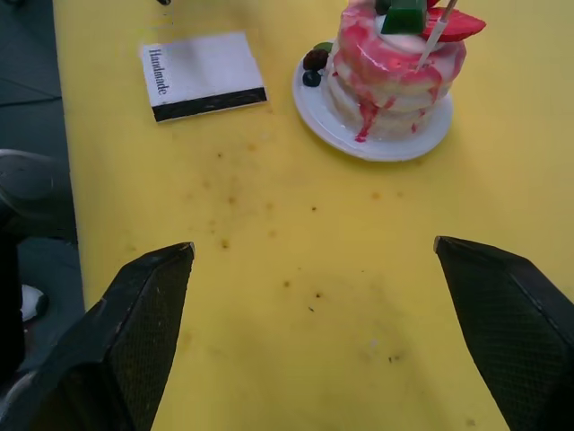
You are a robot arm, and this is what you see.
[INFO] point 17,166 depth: 36.1 cm
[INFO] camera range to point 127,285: 7.0 cm
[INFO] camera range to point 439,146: 26.3 cm
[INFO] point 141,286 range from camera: 7.0 cm
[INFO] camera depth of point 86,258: 20.0 cm
